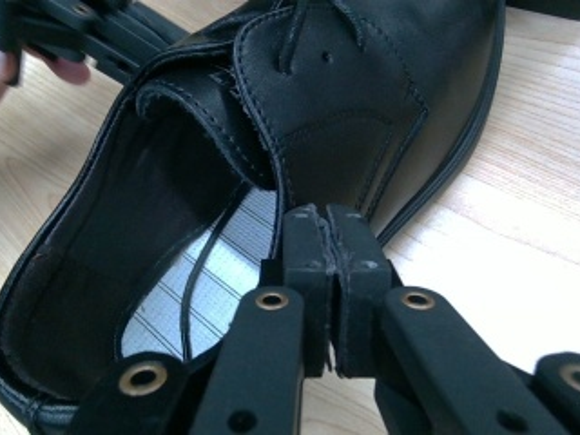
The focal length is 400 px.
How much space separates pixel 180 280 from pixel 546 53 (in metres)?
0.214

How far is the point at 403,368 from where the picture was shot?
2.46 inches

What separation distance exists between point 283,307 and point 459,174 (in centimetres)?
14.1

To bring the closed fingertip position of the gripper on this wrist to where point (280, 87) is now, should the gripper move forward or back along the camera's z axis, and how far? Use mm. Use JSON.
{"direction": "back", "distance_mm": 20}

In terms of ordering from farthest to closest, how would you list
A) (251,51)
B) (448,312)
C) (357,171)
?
(357,171) > (251,51) > (448,312)

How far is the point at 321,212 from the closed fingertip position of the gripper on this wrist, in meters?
0.008

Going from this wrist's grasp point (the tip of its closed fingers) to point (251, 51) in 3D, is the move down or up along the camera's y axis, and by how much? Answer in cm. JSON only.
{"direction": "up", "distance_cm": 4.4}

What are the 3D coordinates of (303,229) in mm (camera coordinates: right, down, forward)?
(3, 3, 91)

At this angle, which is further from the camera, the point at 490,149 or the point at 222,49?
the point at 490,149

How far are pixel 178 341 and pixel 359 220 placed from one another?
0.421ft

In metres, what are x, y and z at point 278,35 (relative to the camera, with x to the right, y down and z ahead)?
(-0.003, -0.044, 0.094)

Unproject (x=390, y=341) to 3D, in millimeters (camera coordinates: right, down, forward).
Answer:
(17, 22, 68)

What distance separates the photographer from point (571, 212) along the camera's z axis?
0.532 ft

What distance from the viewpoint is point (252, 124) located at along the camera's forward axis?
0.094 meters

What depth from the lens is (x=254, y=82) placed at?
3.53 inches

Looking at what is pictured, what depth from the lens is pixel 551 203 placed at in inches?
6.53

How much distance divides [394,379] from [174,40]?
0.496 feet

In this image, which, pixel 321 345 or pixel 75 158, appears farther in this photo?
pixel 75 158

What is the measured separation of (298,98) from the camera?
3.73 inches

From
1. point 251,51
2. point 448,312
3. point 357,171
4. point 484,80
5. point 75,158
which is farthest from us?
point 75,158

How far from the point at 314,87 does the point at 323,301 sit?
0.171 ft

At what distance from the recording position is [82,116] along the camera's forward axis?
27.0 centimetres

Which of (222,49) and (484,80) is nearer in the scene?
(222,49)

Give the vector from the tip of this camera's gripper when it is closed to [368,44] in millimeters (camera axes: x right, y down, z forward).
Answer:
(14, -57, 1)

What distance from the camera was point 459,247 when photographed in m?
0.169

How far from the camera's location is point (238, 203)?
0.673 ft

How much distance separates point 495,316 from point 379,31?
4.56 inches
